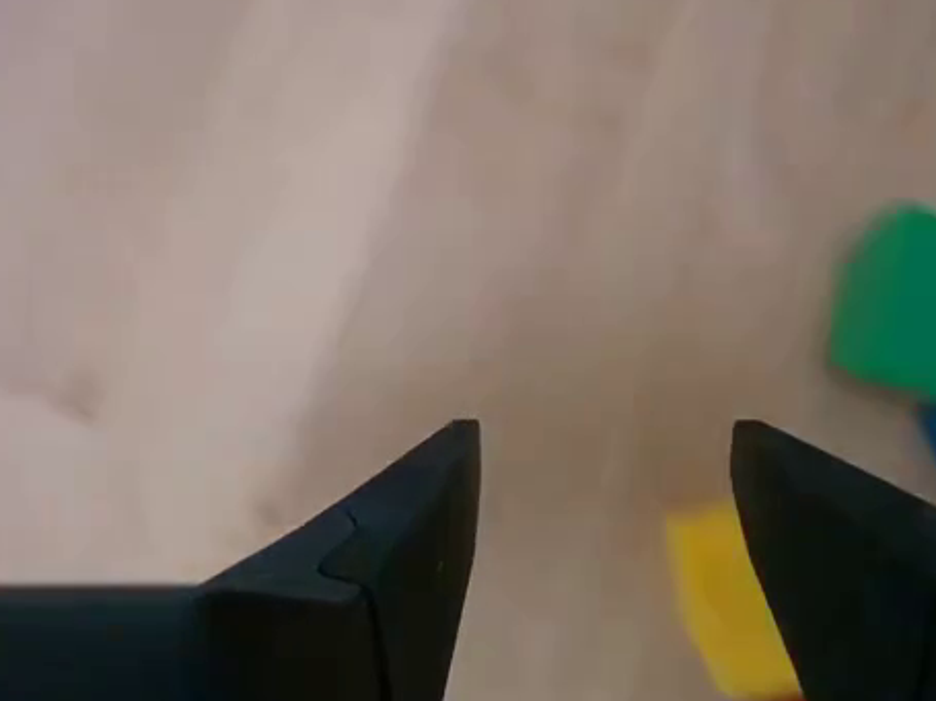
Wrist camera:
If this photo were flipped upside down, would the yellow block located at (725,603) appear below the green cube located at (926,303)? no
To slide the yellow block located at (725,603) horizontally in the image until it touches the green cube located at (926,303), which way does the yellow block located at (725,603) move, right or left? right
If someone looked at this image through the back of the sheet, on which side of the green cube located at (926,303) would they see the yellow block located at (725,603), right or left? right
Going from the bottom of the image toward the top, which do you get to later: the yellow block located at (725,603) or the green cube located at (926,303)? the green cube
